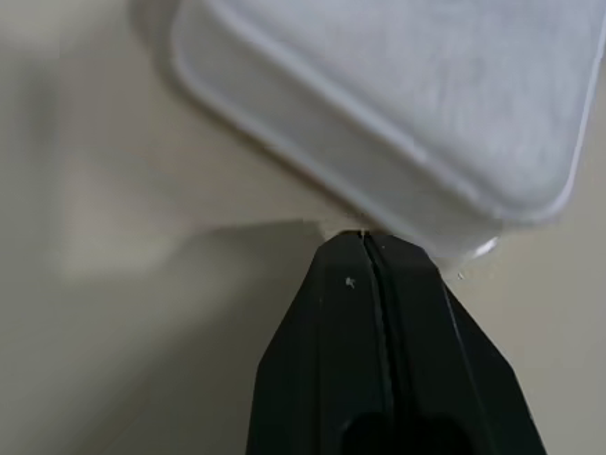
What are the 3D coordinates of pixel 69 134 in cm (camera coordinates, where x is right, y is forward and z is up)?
(-3.9, 9.3, 1.6)

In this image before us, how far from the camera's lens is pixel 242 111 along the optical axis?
3.84 inches

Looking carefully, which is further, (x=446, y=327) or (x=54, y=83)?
(x=54, y=83)

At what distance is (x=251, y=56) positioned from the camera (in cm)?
8.4

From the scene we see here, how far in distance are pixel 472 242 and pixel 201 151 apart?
5.2 centimetres

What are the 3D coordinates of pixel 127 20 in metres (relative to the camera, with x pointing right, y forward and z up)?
(-0.033, 0.104, 0.040)

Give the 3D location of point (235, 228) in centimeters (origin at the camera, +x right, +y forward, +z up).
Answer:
(-1.2, 10.0, 0.0)

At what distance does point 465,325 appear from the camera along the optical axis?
0.230ft

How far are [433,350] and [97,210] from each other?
0.06m

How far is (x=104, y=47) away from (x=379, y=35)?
5.1cm

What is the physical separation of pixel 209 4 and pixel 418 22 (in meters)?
0.03

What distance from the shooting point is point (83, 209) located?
90 mm

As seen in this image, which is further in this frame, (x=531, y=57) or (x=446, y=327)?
(x=531, y=57)

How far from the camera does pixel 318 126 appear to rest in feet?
0.29

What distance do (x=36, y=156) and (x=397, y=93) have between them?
0.195ft

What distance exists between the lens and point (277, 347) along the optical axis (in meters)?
0.07

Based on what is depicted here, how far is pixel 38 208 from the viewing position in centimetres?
8.8

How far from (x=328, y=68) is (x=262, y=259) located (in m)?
0.04

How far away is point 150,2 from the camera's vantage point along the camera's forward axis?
106 millimetres

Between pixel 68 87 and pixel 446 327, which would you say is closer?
pixel 446 327

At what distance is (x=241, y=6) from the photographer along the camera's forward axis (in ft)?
0.27
